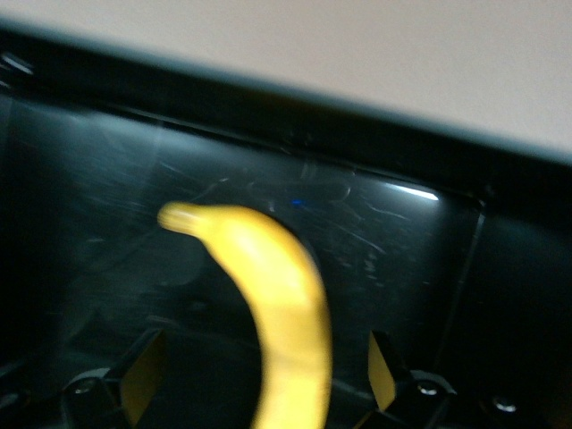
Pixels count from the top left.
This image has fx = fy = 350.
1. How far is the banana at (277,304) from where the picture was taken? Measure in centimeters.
17 centimeters
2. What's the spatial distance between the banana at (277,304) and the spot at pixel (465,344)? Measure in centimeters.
11 centimeters
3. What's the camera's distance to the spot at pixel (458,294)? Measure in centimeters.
20 centimeters
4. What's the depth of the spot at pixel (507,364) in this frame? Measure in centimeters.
16 centimeters
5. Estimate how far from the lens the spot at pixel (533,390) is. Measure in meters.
0.15 meters
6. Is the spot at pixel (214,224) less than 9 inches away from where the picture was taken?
yes
